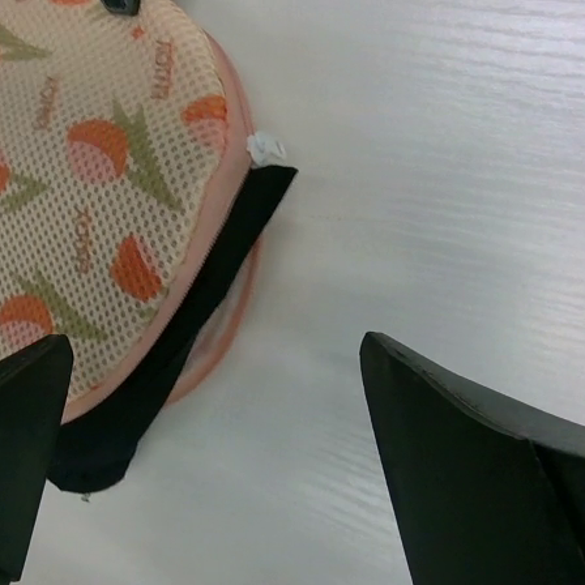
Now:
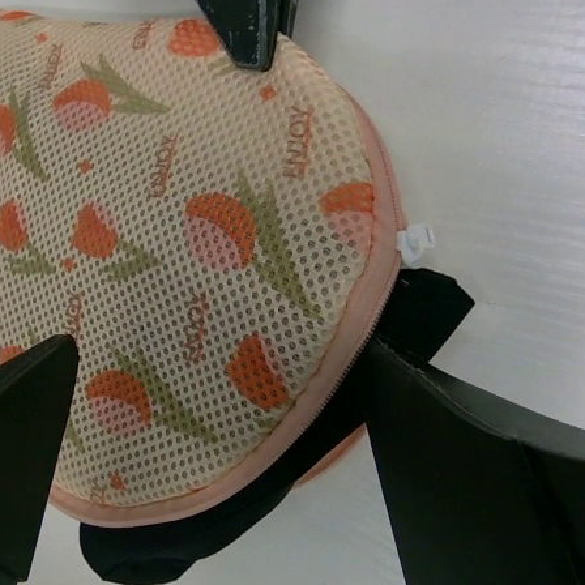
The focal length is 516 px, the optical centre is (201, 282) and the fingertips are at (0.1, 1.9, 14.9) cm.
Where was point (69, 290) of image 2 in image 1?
out of view
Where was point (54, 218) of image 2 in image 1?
out of view
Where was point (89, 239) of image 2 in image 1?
out of view
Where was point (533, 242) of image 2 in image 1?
[370, 162]
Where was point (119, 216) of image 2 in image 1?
[9, 152]
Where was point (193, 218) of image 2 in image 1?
[74, 143]
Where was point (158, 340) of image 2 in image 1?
[53, 259]
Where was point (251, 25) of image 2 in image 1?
out of view
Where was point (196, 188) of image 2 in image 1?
[76, 117]
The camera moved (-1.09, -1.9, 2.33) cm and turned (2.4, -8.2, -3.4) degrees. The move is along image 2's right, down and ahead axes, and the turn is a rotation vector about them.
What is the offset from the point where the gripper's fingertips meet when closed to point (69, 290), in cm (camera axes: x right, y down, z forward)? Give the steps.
Same point in image 1: out of view, so can't triangulate
Depth by eye ~ 19.5 cm
Right of the camera = (x - centre x) * depth / focal length = (69 - 201) * 19.5 / 516 = -5.0 cm
Down from the camera = (y - centre y) * depth / focal length = (290 - 282) * 19.5 / 516 = 0.3 cm
From the fingertips = (right, down, depth) - fingertips = (-5.0, 0.3, 19.5) - (0.1, 1.9, 14.9) = (-5.1, -1.6, 4.6) cm
Would the fingertips close on that exact spot? no
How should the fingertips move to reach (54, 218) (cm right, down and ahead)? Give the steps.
Same point in image 1: out of view, so can't triangulate
Depth by eye ~ 20.1 cm
Right of the camera = (x - centre x) * depth / focal length = (54 - 201) * 20.1 / 516 = -5.7 cm
Down from the camera = (y - centre y) * depth / focal length = (218 - 282) * 20.1 / 516 = -2.5 cm
From the fingertips = (right, down, depth) - fingertips = (-5.7, -2.5, 20.1) - (0.1, 1.9, 14.9) = (-5.8, -4.4, 5.2) cm
Would the fingertips close on that exact spot? no
